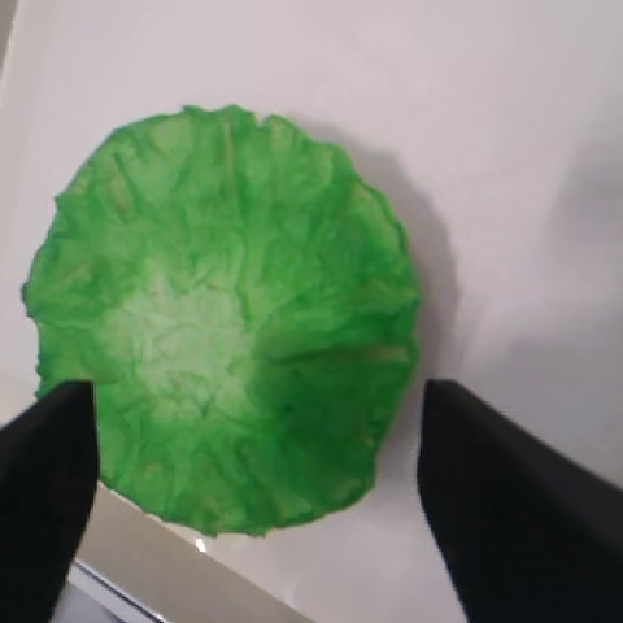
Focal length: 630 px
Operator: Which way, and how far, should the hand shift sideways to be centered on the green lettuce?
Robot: left: 1 cm
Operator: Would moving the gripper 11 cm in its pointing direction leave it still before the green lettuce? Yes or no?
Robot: no
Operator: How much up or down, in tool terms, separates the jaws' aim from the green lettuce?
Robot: up: 1 cm
